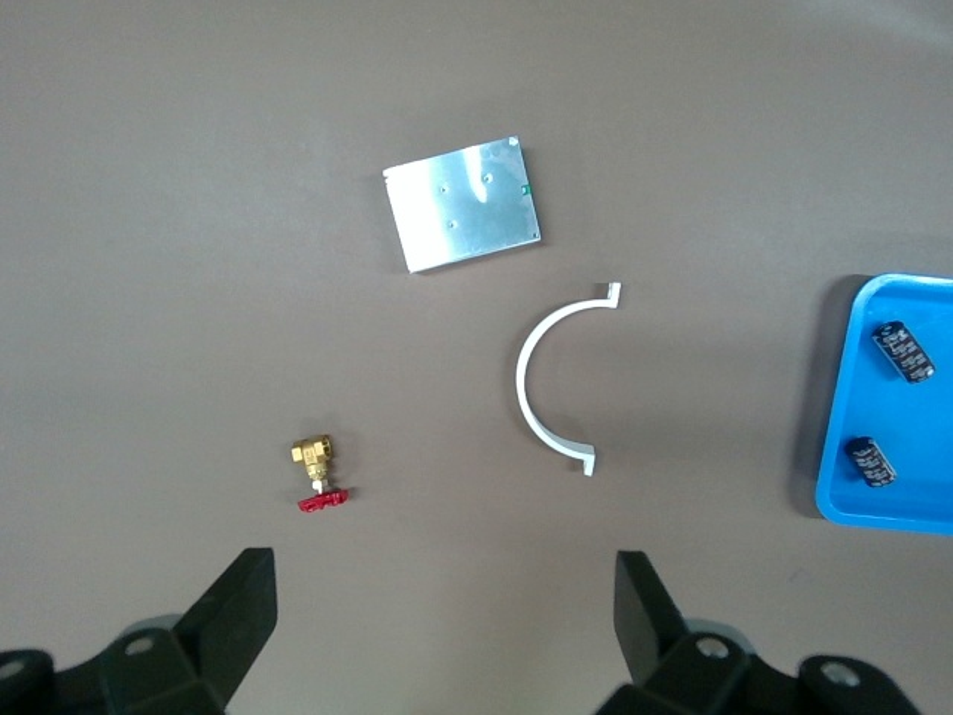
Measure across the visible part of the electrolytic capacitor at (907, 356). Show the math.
Physical size ≈ 6.9 cm
Opposite edges: (883, 324), (924, 378)
Size in pixels = √((924 - 883)² + (378 - 324)²) = 68 px
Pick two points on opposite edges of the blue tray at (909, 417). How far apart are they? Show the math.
Physical size ≈ 26.4 cm
Opposite edges: (884, 274), (884, 528)
Size in pixels = 528 - 274 = 254 px
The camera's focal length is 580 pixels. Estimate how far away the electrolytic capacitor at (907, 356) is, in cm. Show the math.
Depth = focal length · physical size / size in pixels = 580 · 6.9 / 68 = 58.9 cm
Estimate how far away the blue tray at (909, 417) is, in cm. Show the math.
Depth = focal length · physical size / size in pixels = 580 · 26.4 / 254 = 60.3 cm
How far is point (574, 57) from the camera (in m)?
0.56
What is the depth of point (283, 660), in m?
0.66
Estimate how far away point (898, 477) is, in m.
0.62
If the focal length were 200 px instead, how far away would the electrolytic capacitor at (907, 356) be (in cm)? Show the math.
Depth = focal length · physical size / size in pixels = 200 · 6.9 / 68 = 20.3 cm
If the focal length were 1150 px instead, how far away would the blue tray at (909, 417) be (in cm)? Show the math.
Depth = focal length · physical size / size in pixels = 1150 · 26.4 / 254 = 119.5 cm
